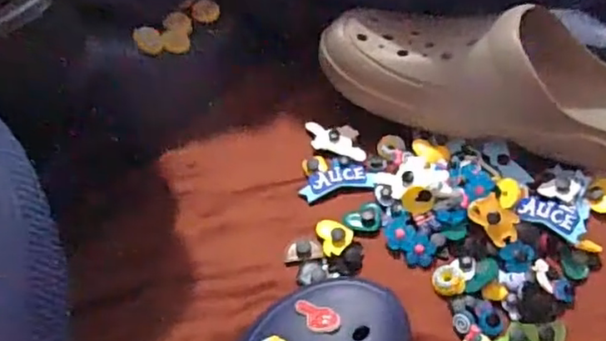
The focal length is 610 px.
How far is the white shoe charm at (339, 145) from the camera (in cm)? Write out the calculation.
Opposite edges: (305, 123), (366, 160)
Physical size ~ 6.1 cm
Size in the image = sqrt((366 - 305)**2 + (160 - 123)**2) = 71 px
Depth = focal length * physical size / size in the image = 610 * 6.1 / 71 = 52.4 cm
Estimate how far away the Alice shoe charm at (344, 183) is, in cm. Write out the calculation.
Opposite edges: (298, 191), (383, 172)
Physical size ~ 7.2 cm
Size in the image = sqrt((383 - 298)**2 + (191 - 172)**2) = 87 px
Depth = focal length * physical size / size in the image = 610 * 7.2 / 87 = 50.5 cm
